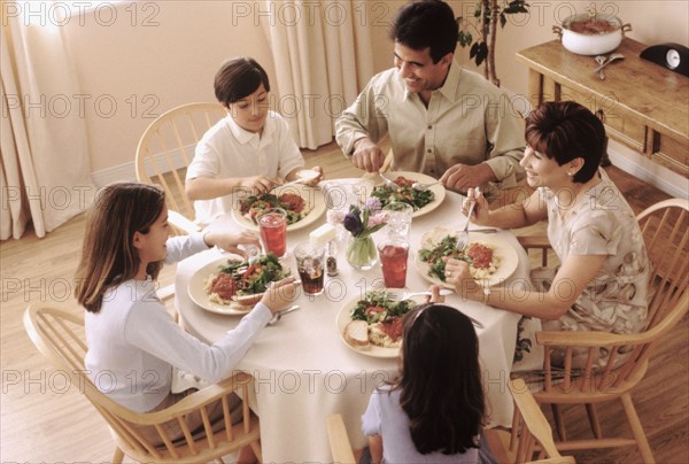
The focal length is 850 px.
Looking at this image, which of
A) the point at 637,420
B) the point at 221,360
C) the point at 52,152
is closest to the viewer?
the point at 221,360

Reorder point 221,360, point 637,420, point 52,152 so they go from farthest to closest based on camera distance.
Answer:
point 52,152
point 637,420
point 221,360

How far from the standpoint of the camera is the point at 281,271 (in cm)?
242

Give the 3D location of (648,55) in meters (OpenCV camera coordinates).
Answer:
(1.24, -0.72, 3.47)

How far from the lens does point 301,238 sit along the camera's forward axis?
8.67 ft

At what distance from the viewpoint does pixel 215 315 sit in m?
2.33

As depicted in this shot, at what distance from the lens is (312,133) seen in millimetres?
4805

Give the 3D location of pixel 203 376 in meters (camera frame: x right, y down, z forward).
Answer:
(-0.36, 0.37, 2.15)

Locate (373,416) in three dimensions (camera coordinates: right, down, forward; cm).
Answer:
(7, 42, 195)

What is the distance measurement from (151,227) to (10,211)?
2.30 metres

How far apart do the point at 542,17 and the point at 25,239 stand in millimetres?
2854

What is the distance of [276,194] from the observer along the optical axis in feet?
9.34

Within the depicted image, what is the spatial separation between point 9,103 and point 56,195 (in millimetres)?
563

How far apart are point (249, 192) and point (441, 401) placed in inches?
48.9

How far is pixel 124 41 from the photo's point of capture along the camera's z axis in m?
4.27

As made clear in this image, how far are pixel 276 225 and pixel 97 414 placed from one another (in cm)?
124

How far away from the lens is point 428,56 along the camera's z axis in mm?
2875

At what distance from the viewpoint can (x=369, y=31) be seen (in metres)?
4.69

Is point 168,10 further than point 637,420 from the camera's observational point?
Yes

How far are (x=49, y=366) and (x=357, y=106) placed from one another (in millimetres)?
1610

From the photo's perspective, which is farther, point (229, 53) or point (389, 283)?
point (229, 53)

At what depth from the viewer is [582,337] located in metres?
2.29

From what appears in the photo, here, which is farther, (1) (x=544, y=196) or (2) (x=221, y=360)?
(1) (x=544, y=196)
